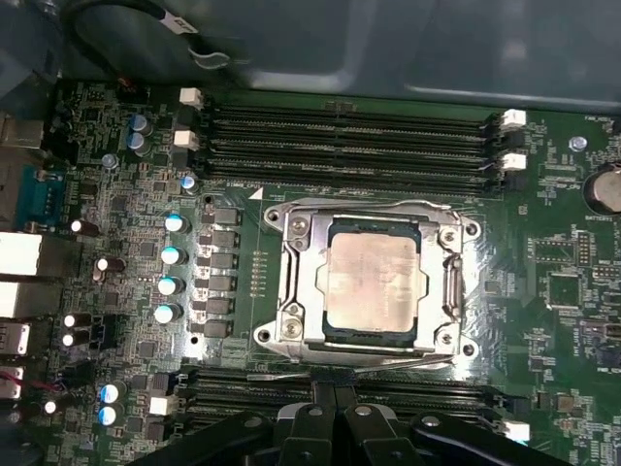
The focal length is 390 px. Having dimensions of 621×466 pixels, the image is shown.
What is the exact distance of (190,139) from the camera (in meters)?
0.171

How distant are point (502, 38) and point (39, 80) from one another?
18.7 centimetres

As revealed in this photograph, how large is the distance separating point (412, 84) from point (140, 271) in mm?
158

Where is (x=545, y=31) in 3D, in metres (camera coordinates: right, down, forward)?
(0.086, -0.076, 0.139)

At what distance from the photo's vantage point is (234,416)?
10.8 cm

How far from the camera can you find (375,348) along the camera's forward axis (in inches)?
6.83

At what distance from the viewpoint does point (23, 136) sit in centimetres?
16.3

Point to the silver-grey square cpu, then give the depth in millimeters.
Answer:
(374, 282), 174 millimeters

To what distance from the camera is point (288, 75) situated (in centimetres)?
18.7

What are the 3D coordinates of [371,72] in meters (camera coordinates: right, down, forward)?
(0.028, -0.076, 0.175)

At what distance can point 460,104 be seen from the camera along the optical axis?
19.1 cm

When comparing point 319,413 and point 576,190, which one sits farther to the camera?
point 576,190

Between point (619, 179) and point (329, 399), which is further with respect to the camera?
point (619, 179)

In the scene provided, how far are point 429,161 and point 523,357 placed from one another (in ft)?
0.336

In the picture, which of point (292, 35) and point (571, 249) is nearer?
point (292, 35)

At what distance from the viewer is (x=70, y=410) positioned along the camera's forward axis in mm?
174

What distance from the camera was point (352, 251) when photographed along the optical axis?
0.578 feet

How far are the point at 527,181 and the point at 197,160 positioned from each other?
6.26 inches
